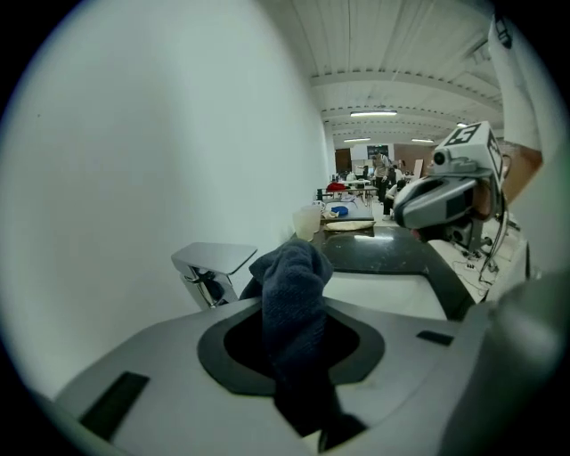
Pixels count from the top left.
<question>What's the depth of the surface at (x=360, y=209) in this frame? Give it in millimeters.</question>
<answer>Approx. 1093 millimeters.</answer>
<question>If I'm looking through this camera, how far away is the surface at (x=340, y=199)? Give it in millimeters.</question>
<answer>Approx. 1562 millimeters.</answer>
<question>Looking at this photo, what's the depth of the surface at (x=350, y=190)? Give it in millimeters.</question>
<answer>Approx. 2481 millimeters.</answer>
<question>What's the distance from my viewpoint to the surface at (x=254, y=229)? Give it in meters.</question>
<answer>Approx. 0.347 meters.</answer>
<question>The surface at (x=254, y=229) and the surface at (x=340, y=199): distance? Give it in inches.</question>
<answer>Approx. 58.1 inches.</answer>
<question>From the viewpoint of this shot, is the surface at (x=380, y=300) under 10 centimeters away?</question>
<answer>No.</answer>
